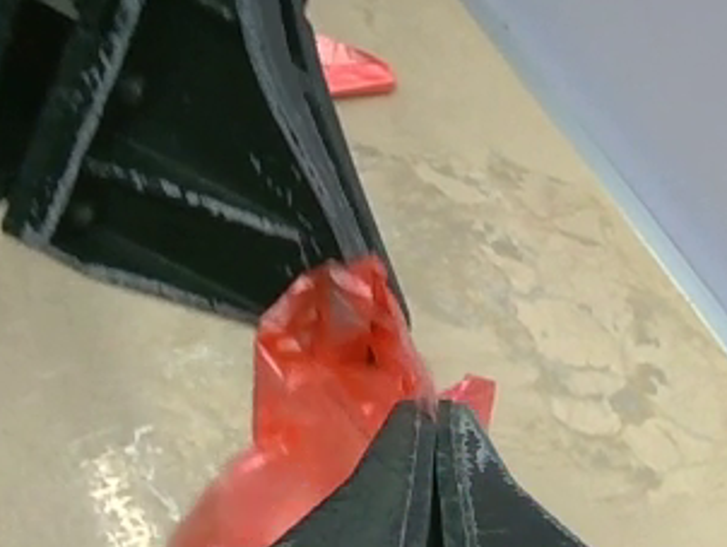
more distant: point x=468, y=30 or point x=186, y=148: point x=468, y=30
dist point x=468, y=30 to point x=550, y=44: 63 millimeters
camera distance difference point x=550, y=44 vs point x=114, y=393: 208 millimeters
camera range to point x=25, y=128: 194 millimeters
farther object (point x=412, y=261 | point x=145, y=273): point x=412, y=261
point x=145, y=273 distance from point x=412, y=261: 391 millimeters
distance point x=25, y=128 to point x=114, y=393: 336 millimeters
